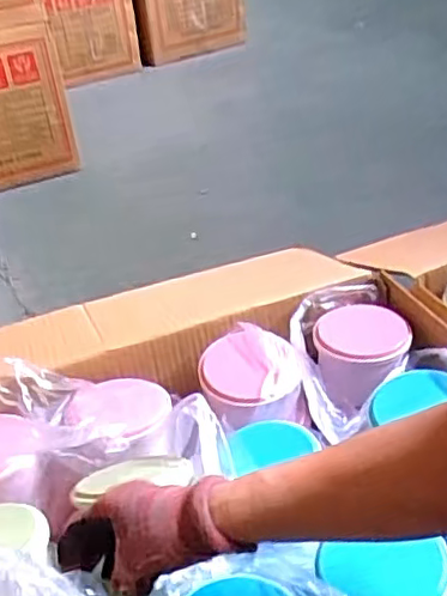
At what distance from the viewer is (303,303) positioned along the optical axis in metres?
0.771

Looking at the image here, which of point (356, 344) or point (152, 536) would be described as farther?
point (356, 344)

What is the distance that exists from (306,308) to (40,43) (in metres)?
1.425

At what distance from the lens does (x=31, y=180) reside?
2032 millimetres

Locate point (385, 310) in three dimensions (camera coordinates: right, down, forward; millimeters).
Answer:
(178, 15, 769)

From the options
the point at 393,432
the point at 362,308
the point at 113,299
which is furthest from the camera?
the point at 113,299

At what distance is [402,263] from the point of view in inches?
40.48

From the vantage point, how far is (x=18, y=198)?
6.533ft

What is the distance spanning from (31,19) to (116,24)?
0.868 m

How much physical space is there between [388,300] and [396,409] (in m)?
0.179

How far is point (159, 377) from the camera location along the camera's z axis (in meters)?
0.743

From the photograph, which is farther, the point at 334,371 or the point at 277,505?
the point at 334,371

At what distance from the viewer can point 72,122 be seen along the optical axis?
2.098 metres

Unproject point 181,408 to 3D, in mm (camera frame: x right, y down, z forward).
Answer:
(-37, 99, 615)

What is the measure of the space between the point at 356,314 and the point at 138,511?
39.4cm

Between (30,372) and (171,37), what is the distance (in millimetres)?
2285

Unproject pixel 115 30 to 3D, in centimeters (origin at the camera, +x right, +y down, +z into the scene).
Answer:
(-38.8, -96.1, 271.1)

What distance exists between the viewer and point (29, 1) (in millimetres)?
1872

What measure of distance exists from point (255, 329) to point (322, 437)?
141mm

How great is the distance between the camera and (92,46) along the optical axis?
2.684 metres

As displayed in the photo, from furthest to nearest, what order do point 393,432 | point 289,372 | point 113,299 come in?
point 113,299, point 289,372, point 393,432

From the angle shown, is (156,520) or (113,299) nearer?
(156,520)

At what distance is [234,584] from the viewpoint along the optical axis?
0.507 metres
